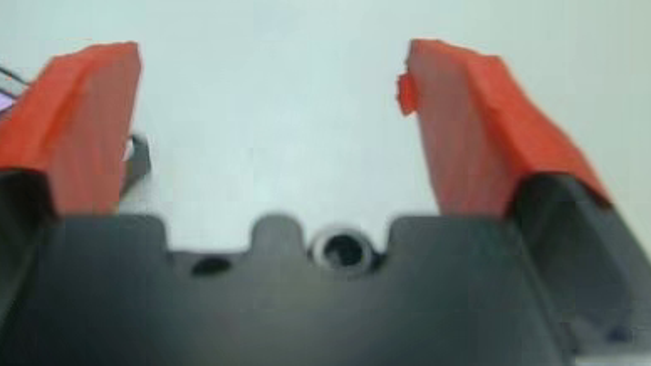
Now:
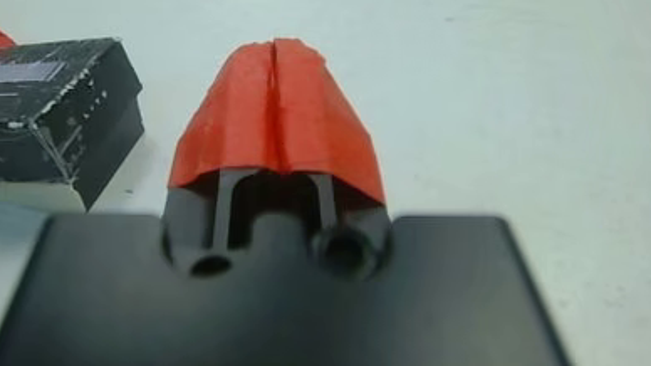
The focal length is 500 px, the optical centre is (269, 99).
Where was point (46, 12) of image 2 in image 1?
[115, 16]
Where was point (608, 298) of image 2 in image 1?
out of view
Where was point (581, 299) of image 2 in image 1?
out of view
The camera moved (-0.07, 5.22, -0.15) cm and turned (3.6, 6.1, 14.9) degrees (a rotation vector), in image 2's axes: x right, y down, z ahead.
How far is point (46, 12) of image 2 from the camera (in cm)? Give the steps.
In image 1: (115, 16)
Lens distortion: small
Corrected for the turn = (115, 16) rotated by (-3.6, -6.1, -14.9) degrees = (43, 96)
Disparity in y = 96 − 12 = 84 px
Pixels from centre = 96 − 99 = -3 px
Depth = (focal length × move down − pixels from centre × move ahead) / disparity = (500 × 5.22 − (-3) × (-0.15)) / 84 = (2610 − 0.45) / 84 = 2609.55 / 84 = 31.1 cm
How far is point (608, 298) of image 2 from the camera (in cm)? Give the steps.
In image 1: out of view, so can't triangulate
Estimated depth ≈ 14.1 cm
